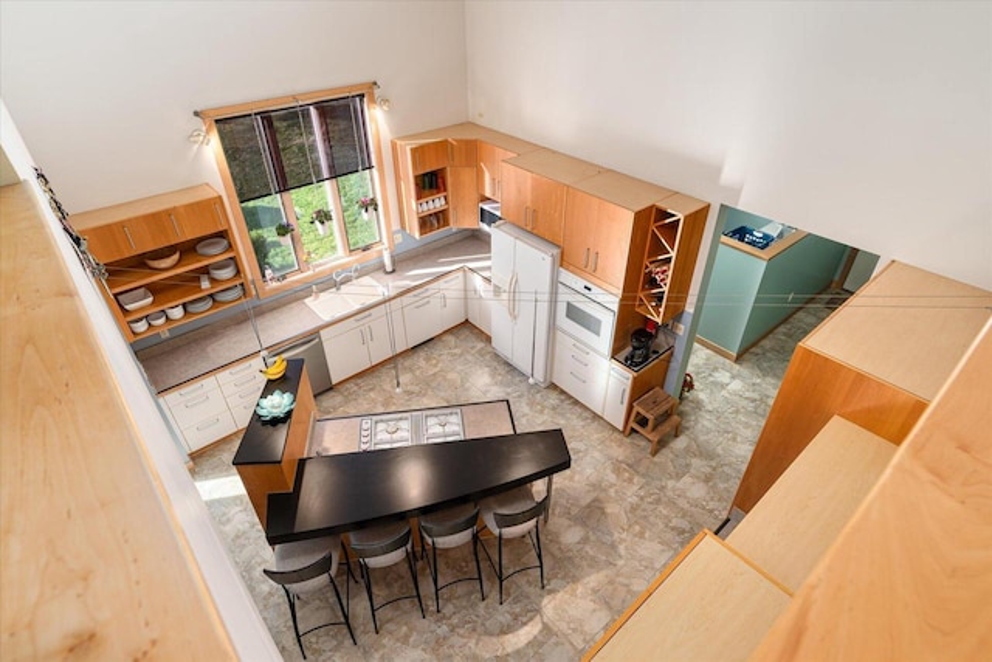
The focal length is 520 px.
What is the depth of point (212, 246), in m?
4.715
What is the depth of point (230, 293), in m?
5.008
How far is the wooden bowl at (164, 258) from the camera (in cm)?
455.1
